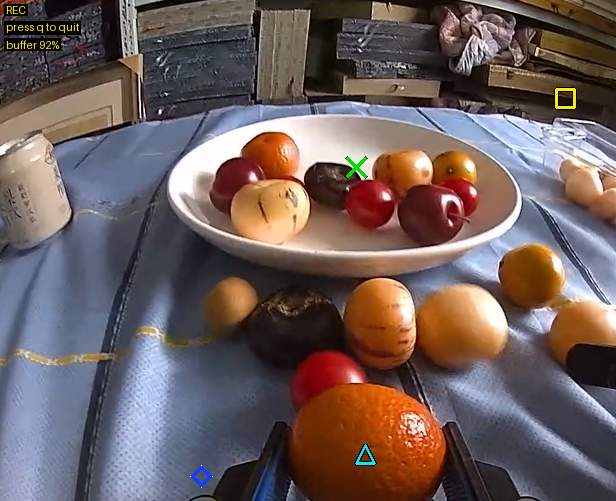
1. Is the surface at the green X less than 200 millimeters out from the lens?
no
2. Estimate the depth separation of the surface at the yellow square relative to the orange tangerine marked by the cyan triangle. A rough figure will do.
Close to 1175 millimeters.
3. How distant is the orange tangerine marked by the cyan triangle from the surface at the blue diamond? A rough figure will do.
That's roughly 80 millimeters.
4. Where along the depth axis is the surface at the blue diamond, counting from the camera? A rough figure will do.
131 millimeters, roughly.
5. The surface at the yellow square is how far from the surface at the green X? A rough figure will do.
Roughly 1427 millimeters in a straight line.
